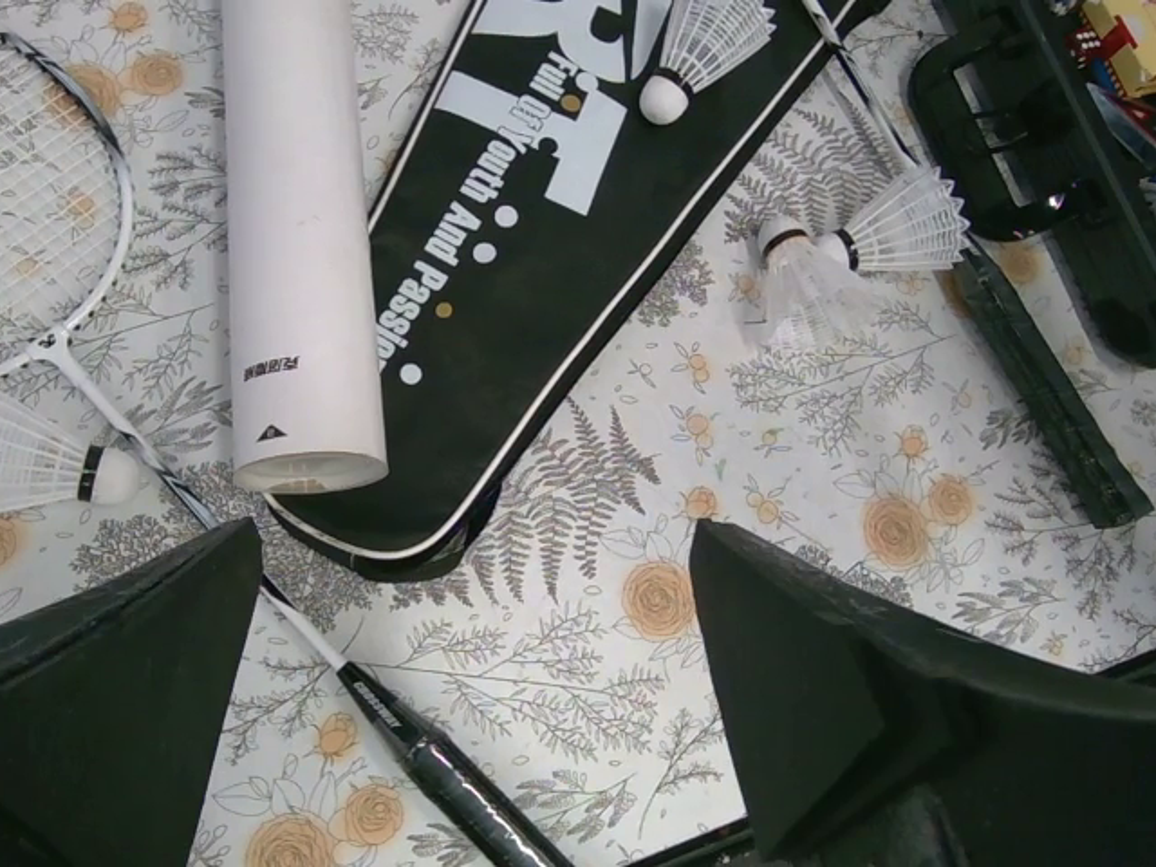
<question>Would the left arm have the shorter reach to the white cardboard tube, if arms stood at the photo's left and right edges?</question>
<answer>Yes</answer>
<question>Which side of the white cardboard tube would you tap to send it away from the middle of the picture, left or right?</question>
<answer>Right</answer>
